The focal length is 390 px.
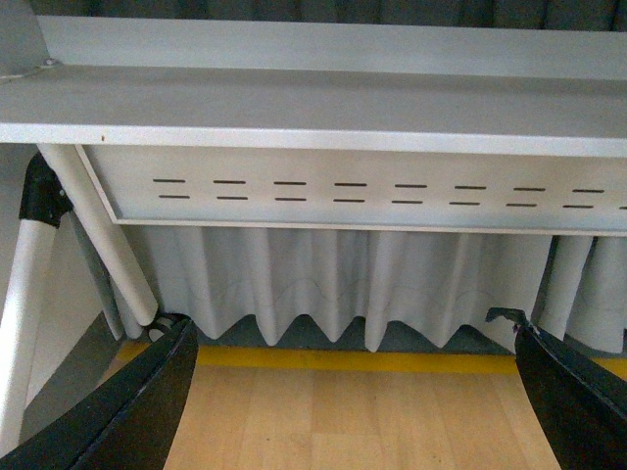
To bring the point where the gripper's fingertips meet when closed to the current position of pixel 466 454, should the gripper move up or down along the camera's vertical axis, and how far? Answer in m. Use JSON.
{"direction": "down", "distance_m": 0.343}

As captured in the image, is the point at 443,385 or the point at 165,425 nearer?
the point at 165,425

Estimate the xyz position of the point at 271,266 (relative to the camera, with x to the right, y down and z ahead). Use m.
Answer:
(-0.077, 0.049, 0.729)

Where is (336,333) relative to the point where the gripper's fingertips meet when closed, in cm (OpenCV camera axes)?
(4.0, 17.4, 72.2)

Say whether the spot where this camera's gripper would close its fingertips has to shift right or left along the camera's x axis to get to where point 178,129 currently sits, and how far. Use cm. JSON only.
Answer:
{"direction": "left", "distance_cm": 14.2}

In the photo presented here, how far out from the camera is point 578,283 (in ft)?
2.35

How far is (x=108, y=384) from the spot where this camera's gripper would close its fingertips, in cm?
5.6

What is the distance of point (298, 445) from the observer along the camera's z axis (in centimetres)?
67.0

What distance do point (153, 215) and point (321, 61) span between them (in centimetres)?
35.3

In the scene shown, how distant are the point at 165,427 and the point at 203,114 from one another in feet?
1.28

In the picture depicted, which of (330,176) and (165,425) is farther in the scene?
(330,176)

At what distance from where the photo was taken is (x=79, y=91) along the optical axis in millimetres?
483

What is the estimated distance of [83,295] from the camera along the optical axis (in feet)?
2.32

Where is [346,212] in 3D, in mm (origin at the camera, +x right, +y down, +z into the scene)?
(53, -44, 626)

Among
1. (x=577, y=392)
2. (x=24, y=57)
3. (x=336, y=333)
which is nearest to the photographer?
(x=577, y=392)

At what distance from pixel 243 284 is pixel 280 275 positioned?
0.324 ft

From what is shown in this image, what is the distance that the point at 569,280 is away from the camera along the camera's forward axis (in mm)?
708

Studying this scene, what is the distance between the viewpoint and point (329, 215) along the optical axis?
63.1cm

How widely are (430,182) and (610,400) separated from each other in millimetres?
546

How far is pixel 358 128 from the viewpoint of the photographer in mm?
397

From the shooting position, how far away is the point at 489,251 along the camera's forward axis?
0.74 m

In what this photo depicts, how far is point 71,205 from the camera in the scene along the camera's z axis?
0.57m

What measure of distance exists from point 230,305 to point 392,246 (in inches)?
14.37

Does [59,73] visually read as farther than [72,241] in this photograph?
No

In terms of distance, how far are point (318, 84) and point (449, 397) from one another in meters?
0.61

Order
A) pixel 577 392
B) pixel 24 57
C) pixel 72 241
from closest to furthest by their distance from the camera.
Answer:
1. pixel 577 392
2. pixel 24 57
3. pixel 72 241

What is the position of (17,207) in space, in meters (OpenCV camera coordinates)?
(-0.413, -0.047, 0.540)
